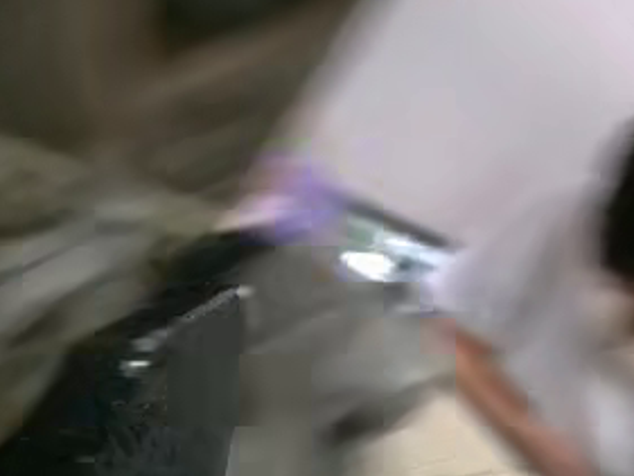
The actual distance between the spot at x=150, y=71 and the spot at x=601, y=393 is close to 871 millimetres.
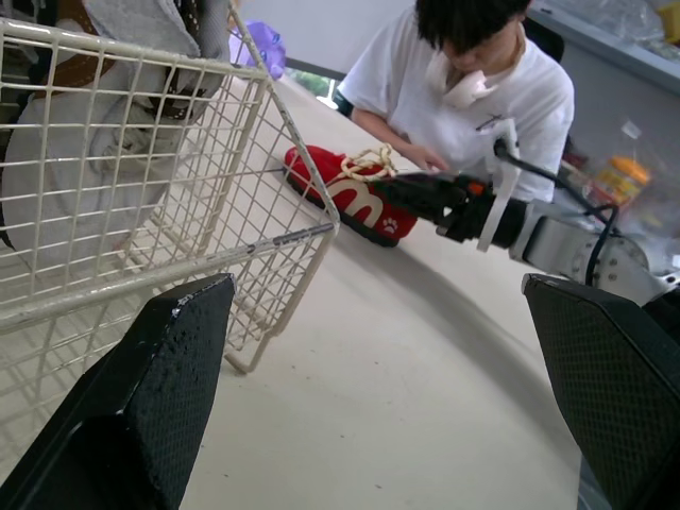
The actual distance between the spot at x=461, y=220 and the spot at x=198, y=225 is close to 227 millimetres.
